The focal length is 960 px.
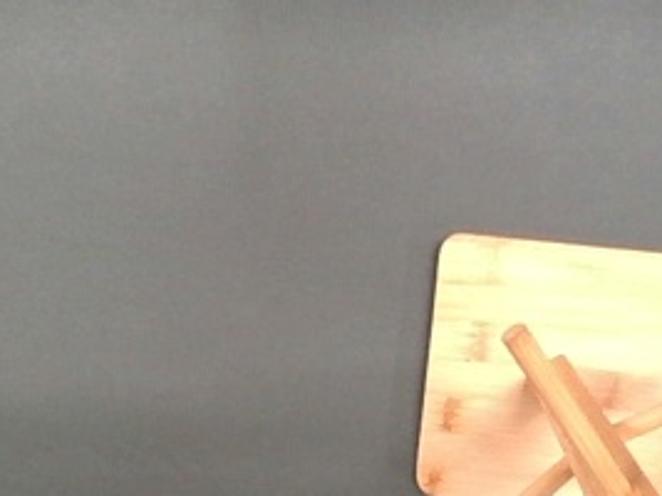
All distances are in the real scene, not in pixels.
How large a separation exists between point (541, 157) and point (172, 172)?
21.7 cm

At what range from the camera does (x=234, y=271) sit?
22.80 inches

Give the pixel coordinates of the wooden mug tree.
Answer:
(613, 472)

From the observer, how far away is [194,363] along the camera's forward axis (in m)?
0.587

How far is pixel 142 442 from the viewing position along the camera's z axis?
1.952 ft

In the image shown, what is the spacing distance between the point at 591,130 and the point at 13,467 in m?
0.409

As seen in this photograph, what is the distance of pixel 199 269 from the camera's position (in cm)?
58.1

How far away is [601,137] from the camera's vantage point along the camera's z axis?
21.83 inches

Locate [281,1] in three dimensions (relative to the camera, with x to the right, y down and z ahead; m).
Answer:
(-0.028, -0.141, 0.561)

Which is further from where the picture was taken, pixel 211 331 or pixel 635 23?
pixel 211 331

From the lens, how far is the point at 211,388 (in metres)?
0.588

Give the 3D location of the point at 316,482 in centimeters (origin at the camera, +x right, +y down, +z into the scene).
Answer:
(-0.9, 14.5, 58.9)

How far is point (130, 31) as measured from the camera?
569 millimetres

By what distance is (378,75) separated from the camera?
561mm

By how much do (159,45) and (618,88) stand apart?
26.6 cm
